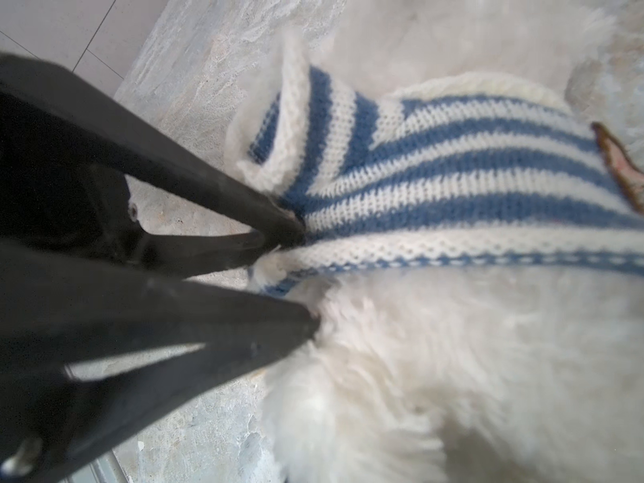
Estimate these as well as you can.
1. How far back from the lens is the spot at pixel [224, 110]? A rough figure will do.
Somewhere near 13 in.
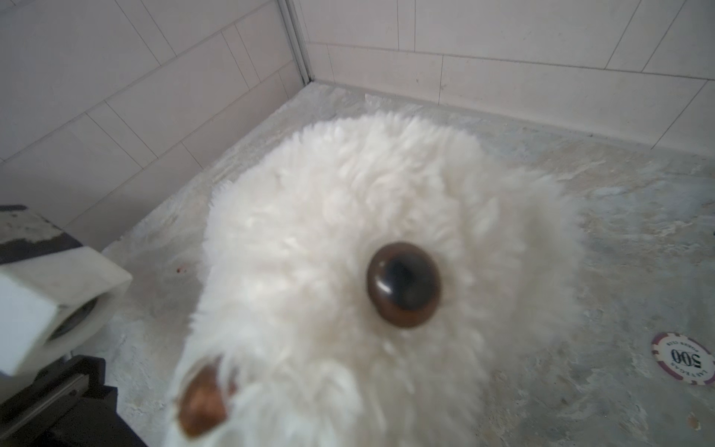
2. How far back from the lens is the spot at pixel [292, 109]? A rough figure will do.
Somewhere near 25 in.
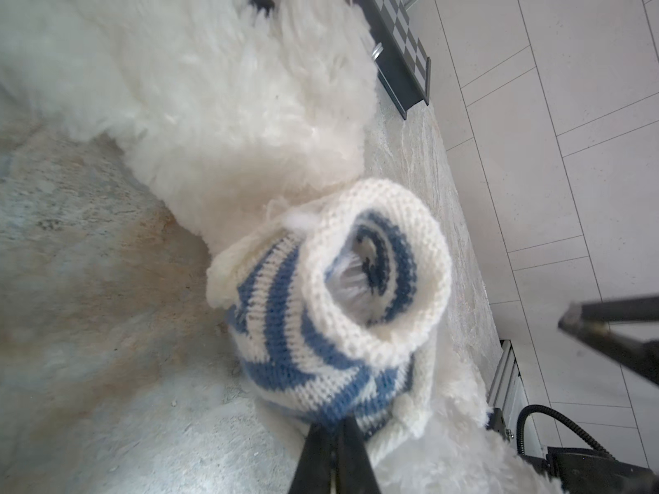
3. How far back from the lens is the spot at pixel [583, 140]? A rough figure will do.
Somewhere near 19 in.
